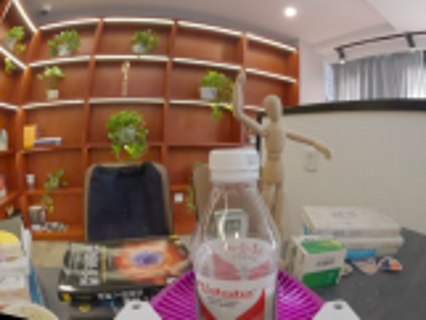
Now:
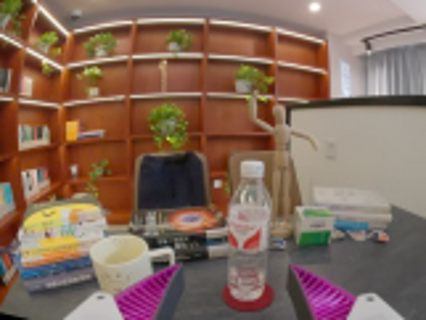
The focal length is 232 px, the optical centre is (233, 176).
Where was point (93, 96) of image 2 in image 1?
[53, 99]
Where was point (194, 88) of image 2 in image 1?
[157, 94]
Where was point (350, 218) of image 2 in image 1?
[356, 245]
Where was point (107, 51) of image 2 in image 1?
[70, 50]
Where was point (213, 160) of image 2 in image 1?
[173, 172]
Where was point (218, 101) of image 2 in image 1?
[181, 109]
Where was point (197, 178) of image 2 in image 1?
[155, 193]
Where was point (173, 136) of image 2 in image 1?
[132, 145]
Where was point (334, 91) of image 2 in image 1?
[304, 100]
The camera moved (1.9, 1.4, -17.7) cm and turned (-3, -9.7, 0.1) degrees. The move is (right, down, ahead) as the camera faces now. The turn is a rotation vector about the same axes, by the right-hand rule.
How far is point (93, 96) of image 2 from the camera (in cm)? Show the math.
Match in image 1: (53, 99)
Lens distortion: too large to triangulate
Estimated depth: about 199.0 cm
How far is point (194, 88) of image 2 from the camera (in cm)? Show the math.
Match in image 1: (157, 94)
Lens distortion: too large to triangulate
Estimated depth: about 237.6 cm
